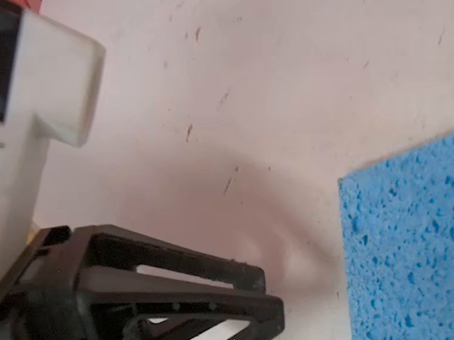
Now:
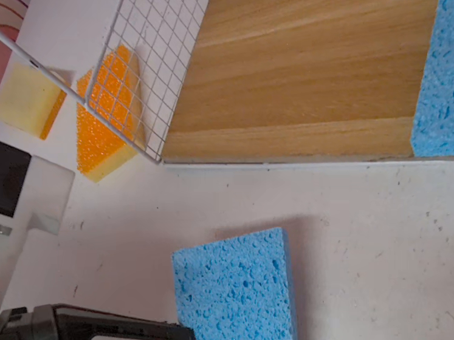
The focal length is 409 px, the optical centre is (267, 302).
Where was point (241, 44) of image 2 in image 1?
out of view
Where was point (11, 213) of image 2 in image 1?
moved
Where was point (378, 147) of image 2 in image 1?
out of view
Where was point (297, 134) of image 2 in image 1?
out of view
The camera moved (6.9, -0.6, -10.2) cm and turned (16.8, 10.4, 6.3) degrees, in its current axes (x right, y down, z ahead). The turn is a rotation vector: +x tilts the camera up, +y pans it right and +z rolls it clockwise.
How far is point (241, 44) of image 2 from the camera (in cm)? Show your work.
Same point in image 1: out of view, so can't triangulate
Estimated depth ≈ 32.7 cm
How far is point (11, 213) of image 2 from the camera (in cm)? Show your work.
Same point in image 1: it moved, so can't triangulate
Estimated depth ≈ 19.4 cm
